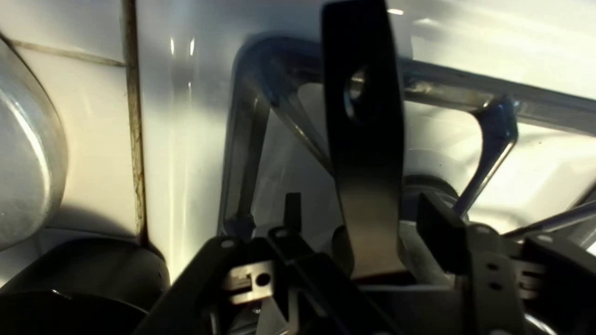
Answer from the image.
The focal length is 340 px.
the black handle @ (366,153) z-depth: 0.113 m
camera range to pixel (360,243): 0.127 m
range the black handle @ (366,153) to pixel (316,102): 0.072 m
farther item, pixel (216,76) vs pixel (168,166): pixel (168,166)
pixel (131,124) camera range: 0.170 m
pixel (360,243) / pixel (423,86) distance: 0.084 m
